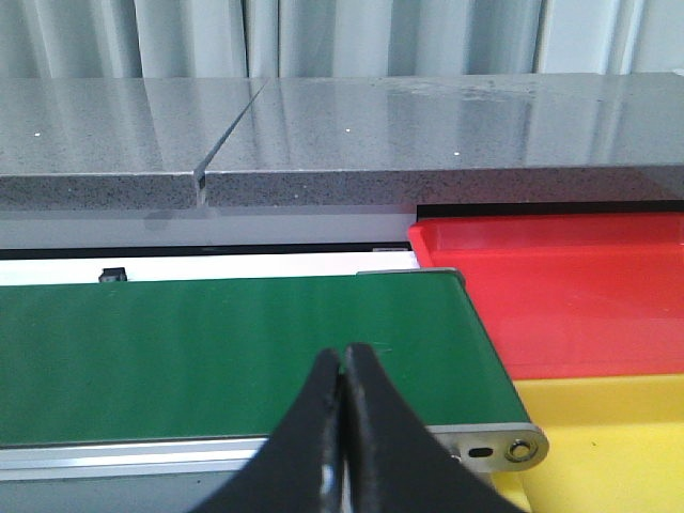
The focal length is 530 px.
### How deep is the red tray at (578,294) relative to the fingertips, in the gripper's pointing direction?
0.341 m

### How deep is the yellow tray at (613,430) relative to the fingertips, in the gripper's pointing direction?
0.177 m

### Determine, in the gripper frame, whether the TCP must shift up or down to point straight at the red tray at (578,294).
Down

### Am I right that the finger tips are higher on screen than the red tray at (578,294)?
No

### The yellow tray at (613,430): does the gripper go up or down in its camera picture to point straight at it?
Down

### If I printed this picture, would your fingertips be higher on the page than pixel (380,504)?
Yes

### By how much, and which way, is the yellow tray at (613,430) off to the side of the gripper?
Right by 0.170 m

